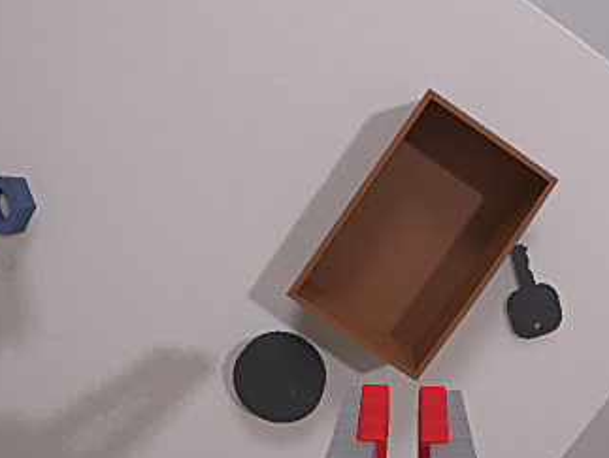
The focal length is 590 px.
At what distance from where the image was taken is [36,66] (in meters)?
0.322

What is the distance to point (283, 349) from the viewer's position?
0.301m

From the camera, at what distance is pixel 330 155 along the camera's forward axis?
11.80 inches

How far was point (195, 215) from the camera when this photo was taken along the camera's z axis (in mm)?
314

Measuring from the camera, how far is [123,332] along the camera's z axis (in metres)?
0.329

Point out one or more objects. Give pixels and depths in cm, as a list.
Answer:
- cap (279, 377): 30.3 cm
- tray (423, 236): 29.4 cm
- key (532, 302): 28.9 cm

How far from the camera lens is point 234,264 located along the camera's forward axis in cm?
31.4

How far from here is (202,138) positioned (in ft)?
1.016
